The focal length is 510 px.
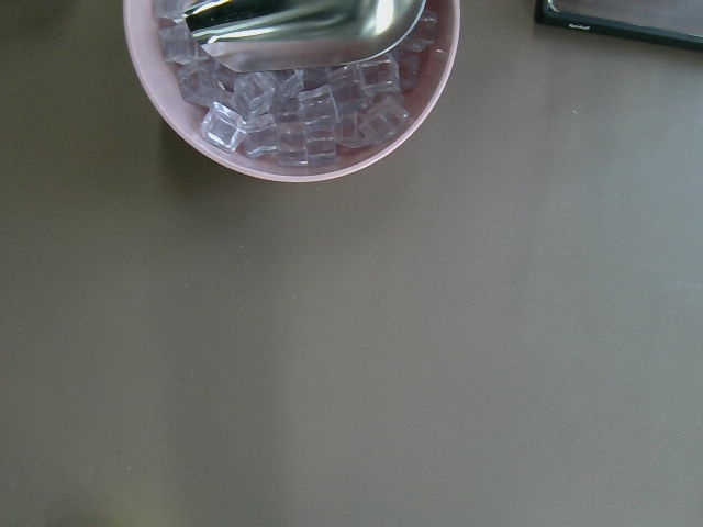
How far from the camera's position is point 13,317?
0.397m

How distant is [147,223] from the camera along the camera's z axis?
0.397m

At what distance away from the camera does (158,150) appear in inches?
15.53

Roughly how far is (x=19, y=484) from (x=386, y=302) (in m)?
0.327

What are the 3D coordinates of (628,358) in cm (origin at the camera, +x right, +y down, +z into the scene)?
(22.5, 7.9, 41.3)

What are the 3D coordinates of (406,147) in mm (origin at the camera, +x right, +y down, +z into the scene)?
(43, -90, 400)

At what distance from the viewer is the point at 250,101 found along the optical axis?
13.38 inches

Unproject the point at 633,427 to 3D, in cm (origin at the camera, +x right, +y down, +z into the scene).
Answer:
(23.0, 13.6, 41.6)

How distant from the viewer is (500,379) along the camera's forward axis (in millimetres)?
411

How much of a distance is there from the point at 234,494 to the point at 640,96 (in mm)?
456

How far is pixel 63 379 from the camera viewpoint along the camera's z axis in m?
0.400

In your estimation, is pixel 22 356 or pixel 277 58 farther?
pixel 22 356

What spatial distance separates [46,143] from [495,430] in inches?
16.58

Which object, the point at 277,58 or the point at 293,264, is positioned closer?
the point at 277,58

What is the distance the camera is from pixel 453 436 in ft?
1.351

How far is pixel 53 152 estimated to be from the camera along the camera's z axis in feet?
1.285

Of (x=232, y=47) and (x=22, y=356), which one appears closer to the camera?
(x=232, y=47)

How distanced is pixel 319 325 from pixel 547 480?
0.744ft

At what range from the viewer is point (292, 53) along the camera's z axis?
324mm

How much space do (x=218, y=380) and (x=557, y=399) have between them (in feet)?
0.900

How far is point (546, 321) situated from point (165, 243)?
30.9 centimetres
